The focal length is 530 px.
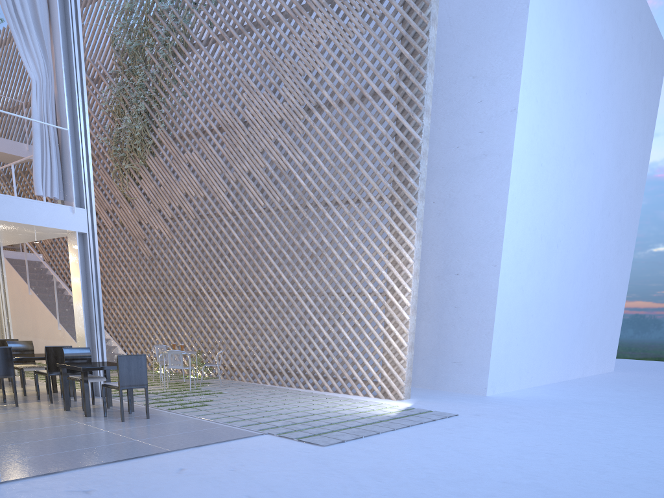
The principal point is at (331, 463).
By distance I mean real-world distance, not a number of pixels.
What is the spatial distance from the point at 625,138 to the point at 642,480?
673 cm

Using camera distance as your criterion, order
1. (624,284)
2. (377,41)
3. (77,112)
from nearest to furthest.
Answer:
(77,112) → (377,41) → (624,284)

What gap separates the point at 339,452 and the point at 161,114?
16.1 feet

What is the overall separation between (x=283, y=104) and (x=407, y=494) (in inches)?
169

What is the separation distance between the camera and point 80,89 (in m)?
3.78

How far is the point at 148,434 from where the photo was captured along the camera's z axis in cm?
302

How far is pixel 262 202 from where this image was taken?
5107mm

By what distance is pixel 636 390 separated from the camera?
20.3 feet

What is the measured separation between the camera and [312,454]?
2.75 metres

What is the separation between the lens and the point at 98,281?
4.11 m

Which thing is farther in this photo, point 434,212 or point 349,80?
point 434,212

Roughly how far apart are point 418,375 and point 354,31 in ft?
9.80

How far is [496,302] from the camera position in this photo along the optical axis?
5022 millimetres

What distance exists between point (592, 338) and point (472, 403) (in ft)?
13.2

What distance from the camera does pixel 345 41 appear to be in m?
4.34

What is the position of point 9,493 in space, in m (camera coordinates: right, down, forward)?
(-1.22, 0.11, 2.01)

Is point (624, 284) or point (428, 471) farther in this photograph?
point (624, 284)

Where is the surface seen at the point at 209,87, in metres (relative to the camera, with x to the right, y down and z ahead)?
(-1.21, -3.71, 5.26)

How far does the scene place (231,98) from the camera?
506 centimetres

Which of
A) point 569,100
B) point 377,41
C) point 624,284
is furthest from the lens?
point 624,284

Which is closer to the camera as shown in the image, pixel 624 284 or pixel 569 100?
pixel 569 100

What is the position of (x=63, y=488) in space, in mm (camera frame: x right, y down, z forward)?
(-1054, 98, 2092)

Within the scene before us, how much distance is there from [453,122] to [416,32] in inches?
39.6
